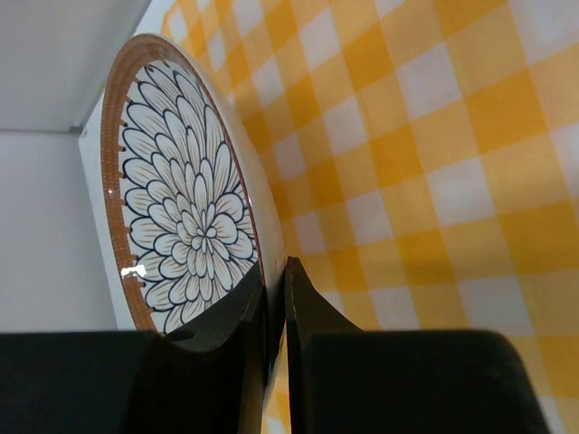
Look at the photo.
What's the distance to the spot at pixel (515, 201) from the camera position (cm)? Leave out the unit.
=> 14.3
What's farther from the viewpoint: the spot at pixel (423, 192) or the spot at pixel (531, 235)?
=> spot at pixel (423, 192)
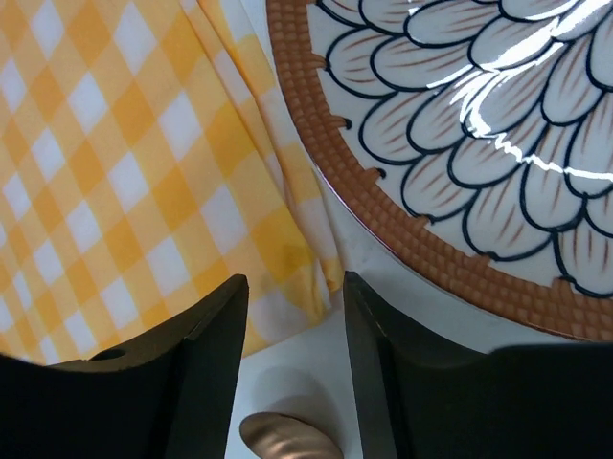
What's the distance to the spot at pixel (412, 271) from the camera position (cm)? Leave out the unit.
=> 11.0
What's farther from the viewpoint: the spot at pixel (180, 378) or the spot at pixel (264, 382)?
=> spot at pixel (264, 382)
